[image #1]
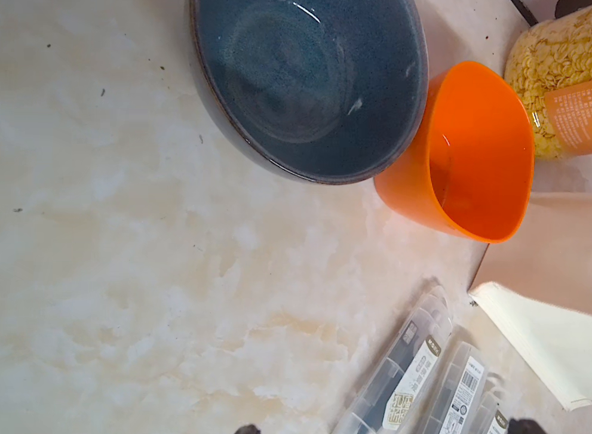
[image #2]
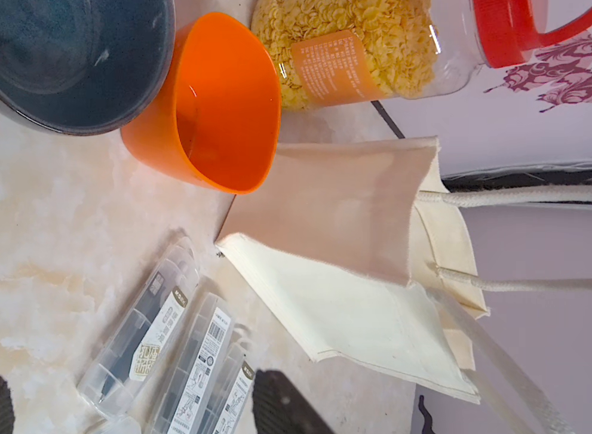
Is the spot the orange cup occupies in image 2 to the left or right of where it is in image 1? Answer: Left.
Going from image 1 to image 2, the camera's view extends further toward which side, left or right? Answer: Right.
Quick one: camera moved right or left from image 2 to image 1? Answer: Left.
